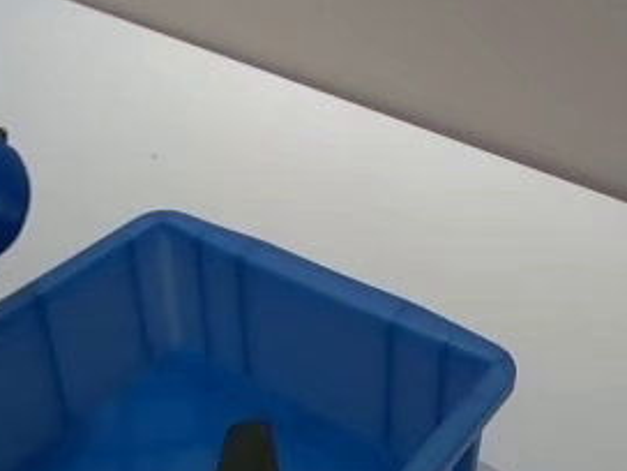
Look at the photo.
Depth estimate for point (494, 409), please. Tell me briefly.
Along the camera's viewing axis, point (494, 409) is 30.5 centimeters out.
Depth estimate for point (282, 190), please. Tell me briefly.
Along the camera's viewing axis, point (282, 190) is 55.9 centimeters out.
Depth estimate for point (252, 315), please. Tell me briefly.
Along the camera's viewing axis, point (252, 315) is 39.1 centimeters out.
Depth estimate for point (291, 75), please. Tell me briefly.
Along the camera's viewing axis, point (291, 75) is 68.9 centimeters out.
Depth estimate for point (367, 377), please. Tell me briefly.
Along the camera's viewing axis, point (367, 377) is 36.4 centimeters out.
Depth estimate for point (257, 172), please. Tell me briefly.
Along the camera's viewing axis, point (257, 172) is 57.5 centimeters out.
